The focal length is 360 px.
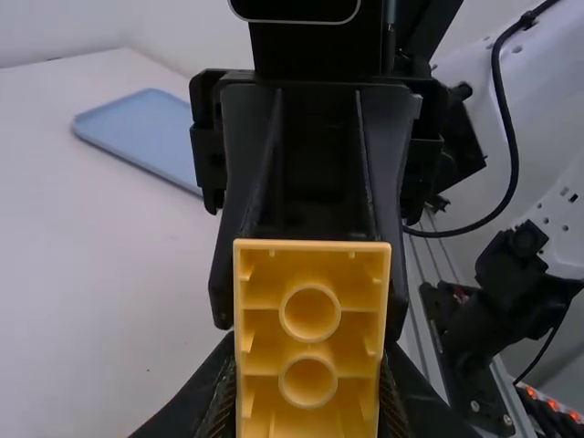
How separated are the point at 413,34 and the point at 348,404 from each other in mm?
201

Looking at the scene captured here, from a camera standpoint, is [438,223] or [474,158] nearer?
[474,158]

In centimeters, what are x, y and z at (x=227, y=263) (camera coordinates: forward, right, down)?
(8.3, -1.7, 0.9)

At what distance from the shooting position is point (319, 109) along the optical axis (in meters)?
0.13

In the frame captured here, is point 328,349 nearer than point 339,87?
Yes

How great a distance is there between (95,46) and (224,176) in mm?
775

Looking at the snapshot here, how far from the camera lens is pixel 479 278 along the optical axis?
0.39 metres

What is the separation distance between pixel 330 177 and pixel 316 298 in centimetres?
7.5

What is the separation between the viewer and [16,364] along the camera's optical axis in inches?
9.64

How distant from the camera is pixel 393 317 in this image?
80 mm

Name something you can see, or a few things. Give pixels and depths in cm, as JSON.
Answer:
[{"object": "yellow block", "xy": [311, 341], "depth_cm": 7.5}]

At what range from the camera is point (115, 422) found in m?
0.25

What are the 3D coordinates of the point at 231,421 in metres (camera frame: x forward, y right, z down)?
(0.079, -0.015, 0.044)

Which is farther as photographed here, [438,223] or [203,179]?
[438,223]

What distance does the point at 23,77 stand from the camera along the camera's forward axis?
1.721 feet

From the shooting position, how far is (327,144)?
0.449ft

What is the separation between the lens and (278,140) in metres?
0.11

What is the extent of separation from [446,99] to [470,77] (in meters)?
0.12
